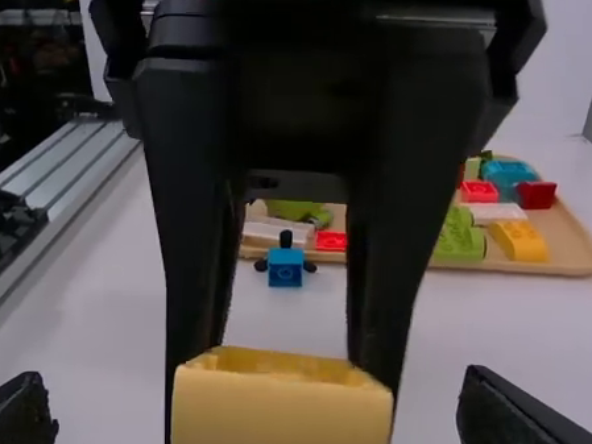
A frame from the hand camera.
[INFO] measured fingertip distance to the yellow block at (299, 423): 22 mm
